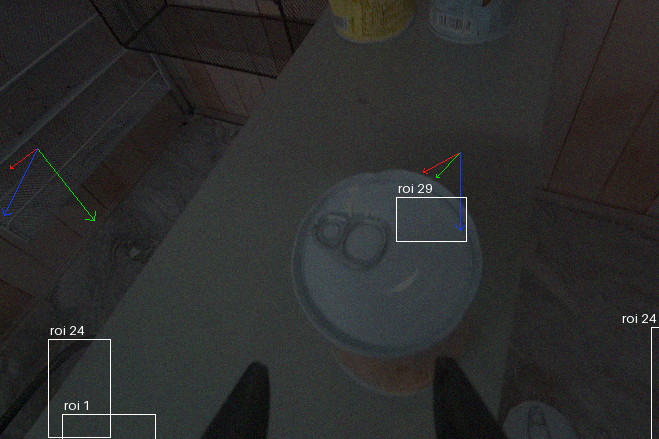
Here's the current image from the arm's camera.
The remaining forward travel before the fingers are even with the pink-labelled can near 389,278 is 2.0 inches.
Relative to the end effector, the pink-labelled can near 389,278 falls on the right.
